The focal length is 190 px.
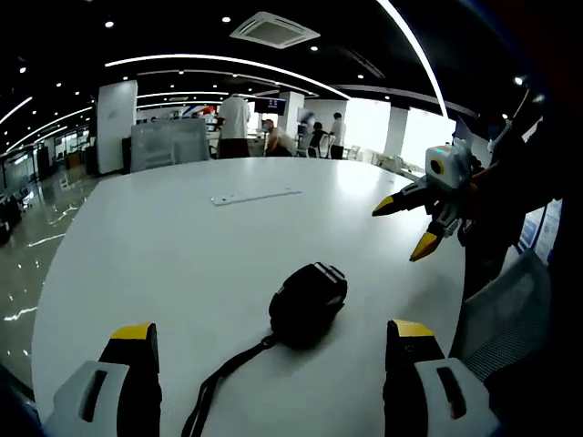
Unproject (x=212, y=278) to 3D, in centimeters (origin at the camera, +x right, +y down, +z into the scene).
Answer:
(-9.9, 6.8, 26.4)

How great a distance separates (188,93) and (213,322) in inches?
283.67

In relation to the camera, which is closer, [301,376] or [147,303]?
[301,376]

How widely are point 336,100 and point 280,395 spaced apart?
731.3 centimetres

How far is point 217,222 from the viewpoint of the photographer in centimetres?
40.1

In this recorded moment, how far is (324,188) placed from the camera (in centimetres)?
71.4

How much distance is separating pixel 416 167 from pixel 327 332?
5.388 metres

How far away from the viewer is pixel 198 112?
5234 millimetres

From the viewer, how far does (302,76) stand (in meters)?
4.002

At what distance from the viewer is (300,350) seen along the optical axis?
18.5 cm

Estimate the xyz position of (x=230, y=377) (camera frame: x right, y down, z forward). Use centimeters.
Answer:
(-5.1, 14.6, 14.8)

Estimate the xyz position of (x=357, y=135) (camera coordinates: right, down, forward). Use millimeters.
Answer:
(2474, -3110, 5328)

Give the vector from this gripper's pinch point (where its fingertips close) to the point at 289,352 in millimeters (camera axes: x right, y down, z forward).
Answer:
(6, 74, 66)

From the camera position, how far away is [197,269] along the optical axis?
27.2cm

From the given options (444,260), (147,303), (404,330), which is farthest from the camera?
(444,260)

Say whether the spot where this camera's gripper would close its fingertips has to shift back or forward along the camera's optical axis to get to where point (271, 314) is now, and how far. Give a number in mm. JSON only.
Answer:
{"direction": "forward", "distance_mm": 73}

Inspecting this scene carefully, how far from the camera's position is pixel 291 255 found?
33.3cm

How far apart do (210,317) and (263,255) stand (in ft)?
0.473

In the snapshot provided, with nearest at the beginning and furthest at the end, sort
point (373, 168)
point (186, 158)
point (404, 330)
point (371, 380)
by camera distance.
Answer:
point (404, 330) → point (371, 380) → point (186, 158) → point (373, 168)

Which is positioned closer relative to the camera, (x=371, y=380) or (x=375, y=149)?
(x=371, y=380)

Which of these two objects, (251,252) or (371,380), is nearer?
(371,380)

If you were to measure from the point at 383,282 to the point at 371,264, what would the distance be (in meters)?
0.050

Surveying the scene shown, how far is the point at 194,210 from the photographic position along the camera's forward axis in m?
0.437

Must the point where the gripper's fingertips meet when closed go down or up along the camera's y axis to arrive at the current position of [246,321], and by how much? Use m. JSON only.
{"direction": "down", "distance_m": 0.049}

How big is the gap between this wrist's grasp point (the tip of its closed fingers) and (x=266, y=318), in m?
0.116

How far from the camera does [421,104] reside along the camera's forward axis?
3.487 m

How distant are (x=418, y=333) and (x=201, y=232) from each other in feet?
1.219
